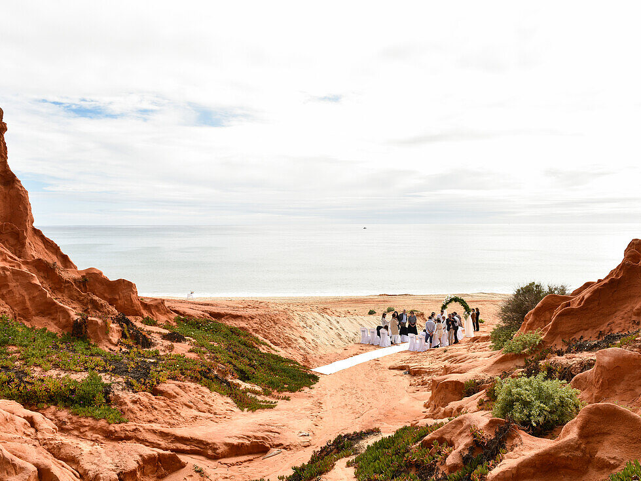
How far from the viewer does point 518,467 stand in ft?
18.0

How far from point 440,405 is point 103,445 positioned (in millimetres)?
8552

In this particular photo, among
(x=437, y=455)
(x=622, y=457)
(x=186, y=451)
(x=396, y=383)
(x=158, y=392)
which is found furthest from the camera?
(x=396, y=383)

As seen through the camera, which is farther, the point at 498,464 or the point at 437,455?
the point at 437,455

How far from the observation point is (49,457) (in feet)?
24.0

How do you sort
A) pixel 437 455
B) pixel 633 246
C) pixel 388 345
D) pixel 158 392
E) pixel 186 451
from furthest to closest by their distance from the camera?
pixel 388 345, pixel 633 246, pixel 158 392, pixel 186 451, pixel 437 455

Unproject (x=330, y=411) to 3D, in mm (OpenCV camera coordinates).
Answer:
(360, 5794, 14291)

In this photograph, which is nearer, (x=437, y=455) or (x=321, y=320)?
(x=437, y=455)

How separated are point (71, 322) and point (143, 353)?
248 cm

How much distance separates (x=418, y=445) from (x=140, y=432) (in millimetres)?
6411

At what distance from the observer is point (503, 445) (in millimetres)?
6259

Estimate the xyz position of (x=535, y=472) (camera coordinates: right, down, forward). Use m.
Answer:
(2.79, 3.00, 5.43)

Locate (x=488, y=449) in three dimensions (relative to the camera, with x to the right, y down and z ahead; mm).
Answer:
(2513, 3125, 6283)

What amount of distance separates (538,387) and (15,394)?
11.1m

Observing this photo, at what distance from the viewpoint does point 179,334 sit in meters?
17.0

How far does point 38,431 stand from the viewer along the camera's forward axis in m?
8.34

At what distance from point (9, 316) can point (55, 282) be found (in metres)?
2.58

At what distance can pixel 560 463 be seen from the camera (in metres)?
5.41

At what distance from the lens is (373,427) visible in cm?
1189

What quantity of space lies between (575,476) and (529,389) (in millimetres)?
2191

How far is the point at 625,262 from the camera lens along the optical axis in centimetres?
1323

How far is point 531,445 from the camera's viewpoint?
6.19m

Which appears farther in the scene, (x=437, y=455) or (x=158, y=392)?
(x=158, y=392)
